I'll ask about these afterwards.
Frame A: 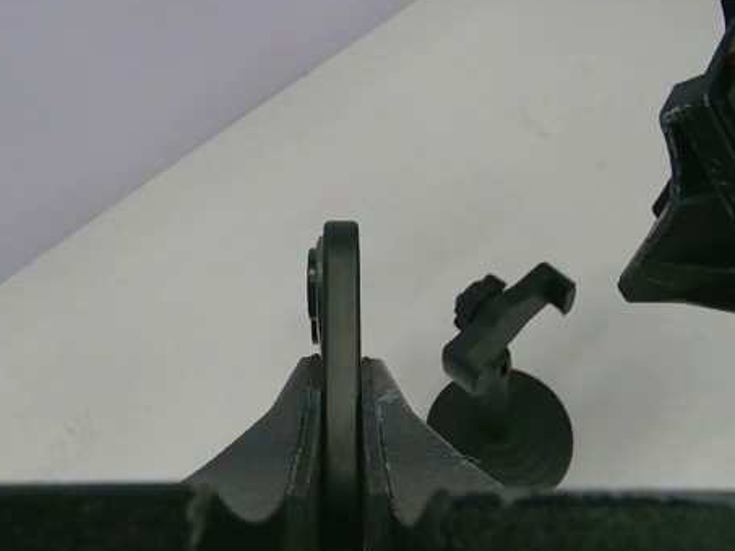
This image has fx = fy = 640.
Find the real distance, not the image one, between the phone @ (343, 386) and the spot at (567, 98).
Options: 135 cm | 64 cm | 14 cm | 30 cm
64 cm
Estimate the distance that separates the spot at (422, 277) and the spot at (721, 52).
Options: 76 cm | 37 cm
37 cm
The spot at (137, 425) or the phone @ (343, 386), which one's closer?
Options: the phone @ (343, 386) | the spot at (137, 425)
the phone @ (343, 386)
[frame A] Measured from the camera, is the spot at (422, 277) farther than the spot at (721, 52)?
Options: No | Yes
Yes
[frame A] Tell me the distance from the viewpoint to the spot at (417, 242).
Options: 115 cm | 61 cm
61 cm
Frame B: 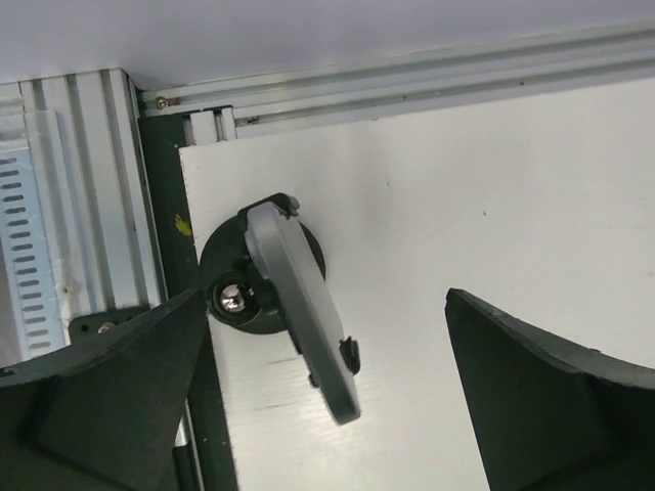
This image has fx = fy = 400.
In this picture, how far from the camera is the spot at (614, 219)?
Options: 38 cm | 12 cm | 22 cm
38 cm
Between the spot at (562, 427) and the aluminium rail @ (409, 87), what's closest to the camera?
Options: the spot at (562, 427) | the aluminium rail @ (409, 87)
the spot at (562, 427)
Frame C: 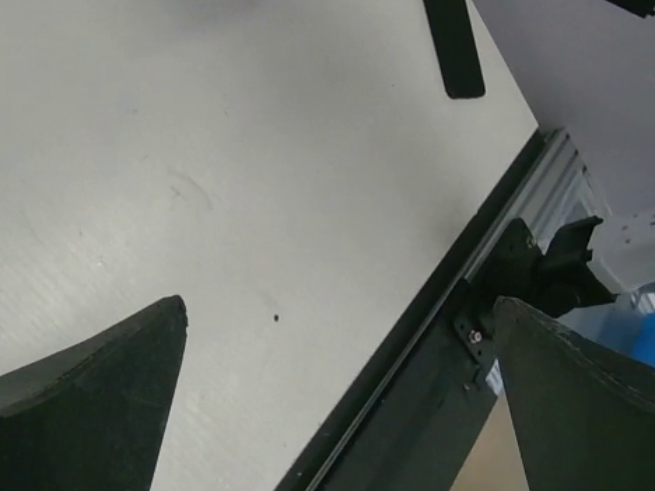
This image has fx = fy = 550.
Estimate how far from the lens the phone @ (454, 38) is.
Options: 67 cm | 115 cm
67 cm
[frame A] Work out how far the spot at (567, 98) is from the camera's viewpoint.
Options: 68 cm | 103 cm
68 cm
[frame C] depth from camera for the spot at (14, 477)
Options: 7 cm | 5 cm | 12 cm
7 cm
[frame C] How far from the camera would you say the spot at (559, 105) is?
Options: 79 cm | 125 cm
79 cm
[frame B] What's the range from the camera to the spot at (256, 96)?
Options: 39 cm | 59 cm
39 cm
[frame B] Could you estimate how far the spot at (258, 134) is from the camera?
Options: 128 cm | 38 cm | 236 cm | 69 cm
38 cm
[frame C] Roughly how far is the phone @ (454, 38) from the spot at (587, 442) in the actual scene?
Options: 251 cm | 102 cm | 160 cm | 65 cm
65 cm
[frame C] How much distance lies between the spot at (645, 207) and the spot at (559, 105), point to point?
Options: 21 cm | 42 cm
21 cm
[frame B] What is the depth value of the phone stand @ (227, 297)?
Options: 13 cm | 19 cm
19 cm
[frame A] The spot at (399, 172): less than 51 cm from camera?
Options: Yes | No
No
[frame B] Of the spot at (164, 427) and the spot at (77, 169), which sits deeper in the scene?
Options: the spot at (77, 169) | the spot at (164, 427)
the spot at (77, 169)
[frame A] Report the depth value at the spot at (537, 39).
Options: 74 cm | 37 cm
74 cm
